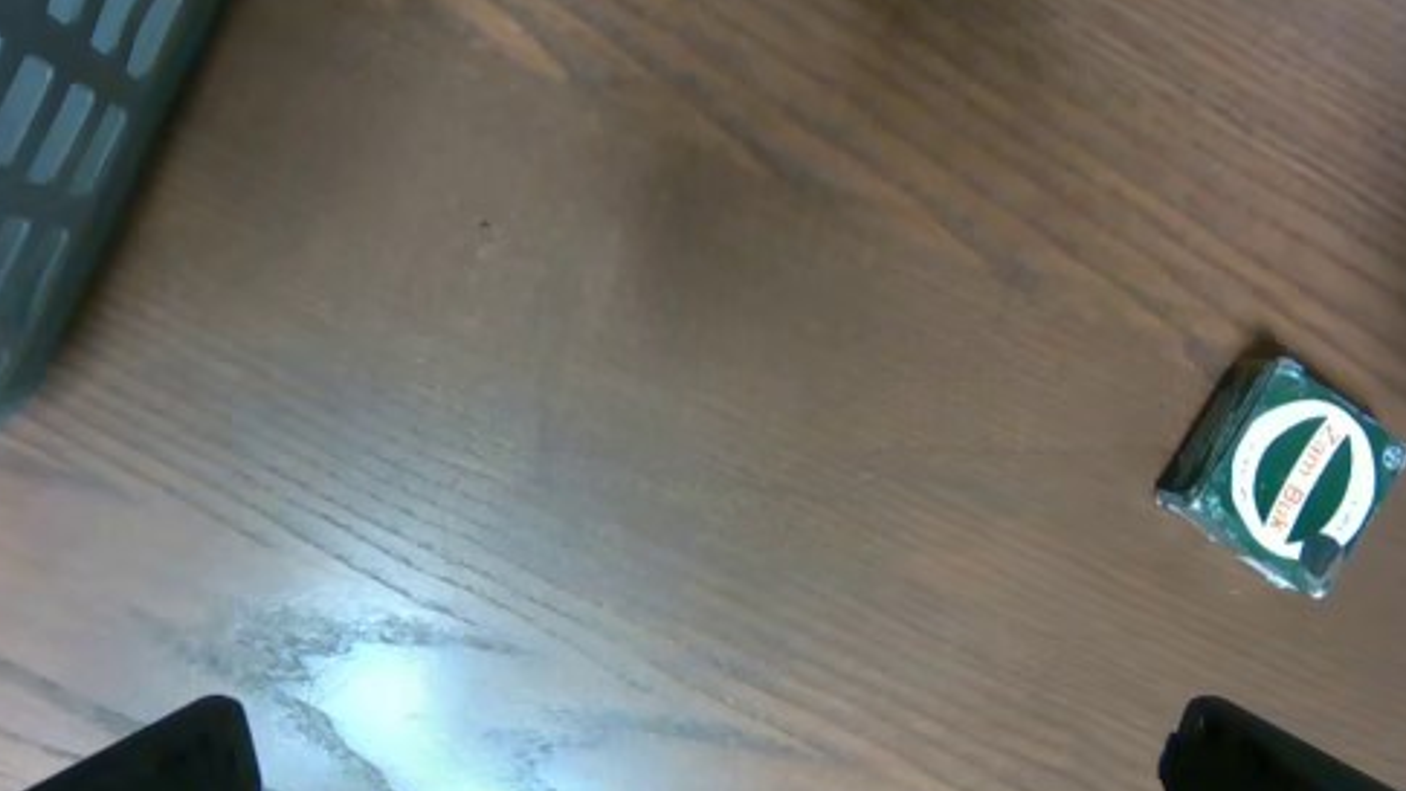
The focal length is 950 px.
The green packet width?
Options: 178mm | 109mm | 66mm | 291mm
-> 66mm
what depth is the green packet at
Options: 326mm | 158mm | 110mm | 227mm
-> 326mm
